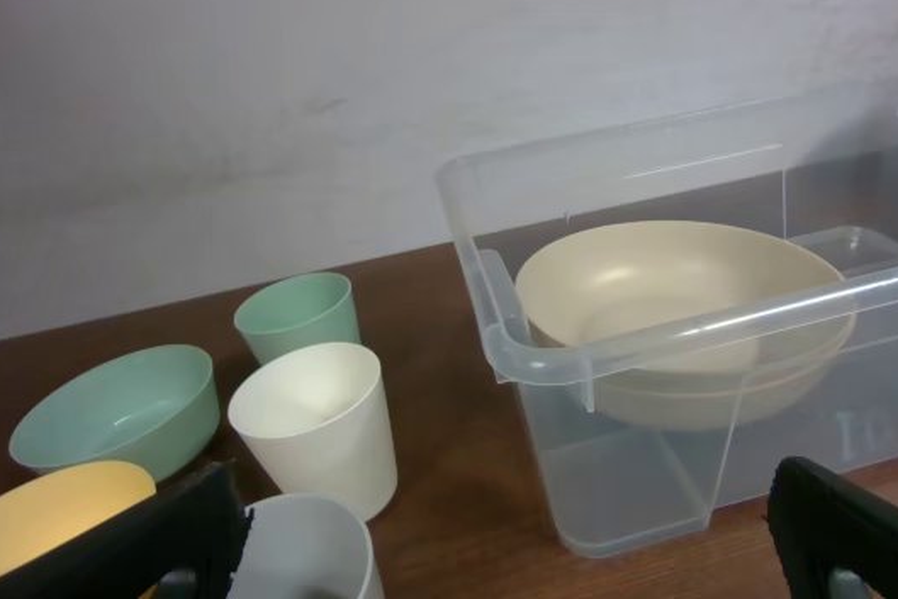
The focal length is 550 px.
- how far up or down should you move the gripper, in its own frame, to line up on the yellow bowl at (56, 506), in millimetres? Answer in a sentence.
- The up/down offset of the yellow bowl at (56, 506) from the tool axis, in the end effector's frame, is 166 millimetres down.
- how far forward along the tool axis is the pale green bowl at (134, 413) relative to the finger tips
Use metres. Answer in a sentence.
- Measured along the approach axis, the fingertips are short of the pale green bowl at (134, 413) by 0.262 metres.
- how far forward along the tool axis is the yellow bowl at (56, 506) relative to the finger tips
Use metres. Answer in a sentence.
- Measured along the approach axis, the fingertips are short of the yellow bowl at (56, 506) by 0.148 metres.
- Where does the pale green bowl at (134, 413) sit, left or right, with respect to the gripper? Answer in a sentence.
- Relative to the end effector, the pale green bowl at (134, 413) falls on the left.
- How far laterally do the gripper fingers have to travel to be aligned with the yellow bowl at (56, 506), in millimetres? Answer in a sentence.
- The side-to-side move that centers the gripper on the yellow bowl at (56, 506) is 252 millimetres to the left.
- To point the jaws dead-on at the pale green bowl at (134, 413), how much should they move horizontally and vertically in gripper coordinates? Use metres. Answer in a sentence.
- Aligning the claw with the pale green bowl at (134, 413) in the gripper frame takes 0.287 metres to the left and 0.192 metres down.
